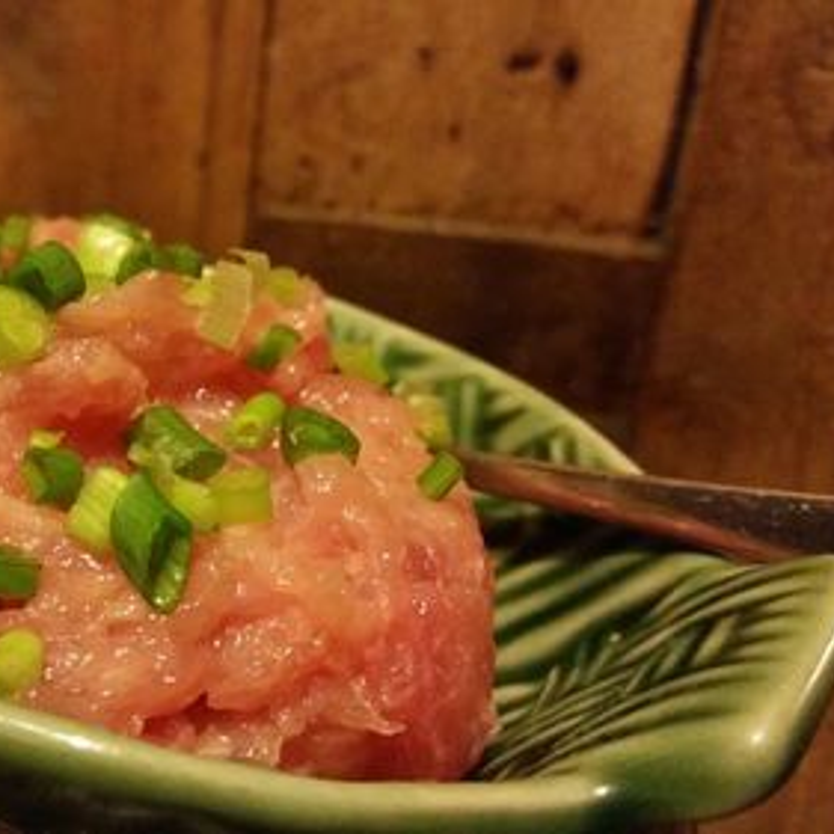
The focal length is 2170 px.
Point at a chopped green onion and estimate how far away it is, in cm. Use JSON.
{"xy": [152, 544], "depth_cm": 25.2}
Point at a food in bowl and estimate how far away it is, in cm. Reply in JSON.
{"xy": [69, 491], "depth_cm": 26.4}
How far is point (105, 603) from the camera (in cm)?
25.4
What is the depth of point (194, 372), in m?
0.286
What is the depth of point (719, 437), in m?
0.388
